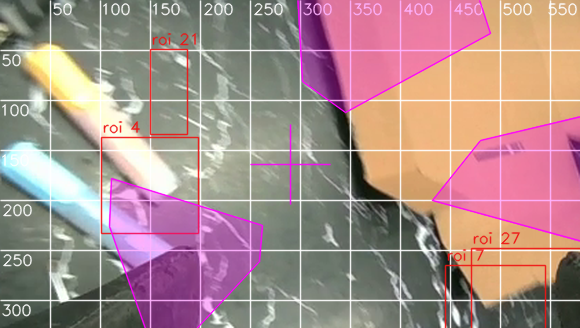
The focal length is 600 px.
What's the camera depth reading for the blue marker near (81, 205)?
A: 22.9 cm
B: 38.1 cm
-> B: 38.1 cm
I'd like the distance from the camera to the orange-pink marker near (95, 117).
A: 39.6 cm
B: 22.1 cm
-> A: 39.6 cm
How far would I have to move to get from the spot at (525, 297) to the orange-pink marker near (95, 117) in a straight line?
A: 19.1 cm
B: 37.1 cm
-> B: 37.1 cm
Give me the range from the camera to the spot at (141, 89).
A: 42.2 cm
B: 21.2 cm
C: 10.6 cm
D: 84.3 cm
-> A: 42.2 cm
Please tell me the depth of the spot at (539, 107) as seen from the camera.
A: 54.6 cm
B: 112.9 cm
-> A: 54.6 cm
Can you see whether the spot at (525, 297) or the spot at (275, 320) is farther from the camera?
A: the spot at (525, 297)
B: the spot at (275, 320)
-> A: the spot at (525, 297)
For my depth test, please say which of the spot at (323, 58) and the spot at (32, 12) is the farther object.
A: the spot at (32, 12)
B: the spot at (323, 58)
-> B: the spot at (323, 58)
